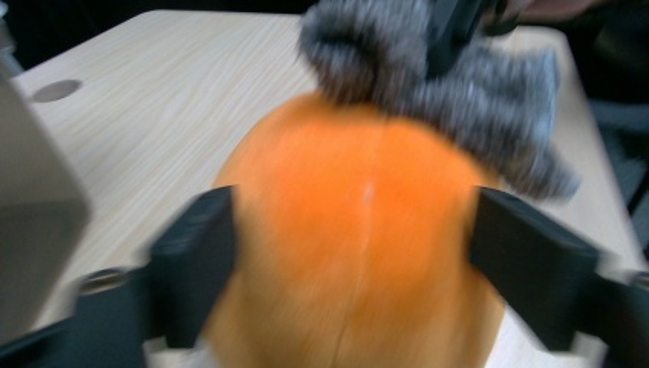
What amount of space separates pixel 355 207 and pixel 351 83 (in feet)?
0.129

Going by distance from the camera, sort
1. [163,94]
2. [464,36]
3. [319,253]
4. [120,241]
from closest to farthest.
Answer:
[319,253]
[464,36]
[120,241]
[163,94]

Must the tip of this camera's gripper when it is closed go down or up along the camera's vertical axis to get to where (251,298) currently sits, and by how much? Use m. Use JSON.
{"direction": "down", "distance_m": 0.022}

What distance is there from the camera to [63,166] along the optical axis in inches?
8.11

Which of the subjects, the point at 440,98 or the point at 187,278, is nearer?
the point at 187,278

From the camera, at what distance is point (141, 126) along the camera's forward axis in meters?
0.300

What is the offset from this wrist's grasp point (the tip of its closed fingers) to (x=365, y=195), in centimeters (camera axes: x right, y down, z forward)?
(0.2, -0.4, -1.7)

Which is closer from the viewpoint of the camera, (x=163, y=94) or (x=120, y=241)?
(x=120, y=241)

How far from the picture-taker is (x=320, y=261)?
0.305 feet

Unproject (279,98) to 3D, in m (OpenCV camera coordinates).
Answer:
(-0.043, -0.081, 0.317)

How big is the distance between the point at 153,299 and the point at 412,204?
0.226 feet

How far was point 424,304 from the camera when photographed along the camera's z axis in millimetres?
93

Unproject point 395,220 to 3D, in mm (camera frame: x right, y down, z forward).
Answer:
(21, 10, 96)

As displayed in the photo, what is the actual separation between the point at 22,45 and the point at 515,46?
249.1 cm

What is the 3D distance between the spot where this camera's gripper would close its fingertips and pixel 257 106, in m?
0.223

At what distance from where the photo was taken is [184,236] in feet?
0.214

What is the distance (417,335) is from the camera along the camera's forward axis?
0.092m

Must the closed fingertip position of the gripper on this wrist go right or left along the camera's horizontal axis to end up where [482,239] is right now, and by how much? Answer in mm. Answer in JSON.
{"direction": "right", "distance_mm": 31}

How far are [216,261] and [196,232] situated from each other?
0.46 inches

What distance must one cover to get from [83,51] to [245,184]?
488 millimetres

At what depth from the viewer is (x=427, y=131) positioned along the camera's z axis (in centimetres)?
10.5

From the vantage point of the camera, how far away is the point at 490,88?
4.40 inches

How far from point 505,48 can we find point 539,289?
37.0 centimetres

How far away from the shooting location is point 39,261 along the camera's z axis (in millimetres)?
201

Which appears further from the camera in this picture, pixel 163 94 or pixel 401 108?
pixel 163 94

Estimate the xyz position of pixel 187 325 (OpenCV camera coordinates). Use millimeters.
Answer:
(-26, 27, 62)

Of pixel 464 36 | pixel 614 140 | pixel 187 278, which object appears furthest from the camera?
pixel 614 140
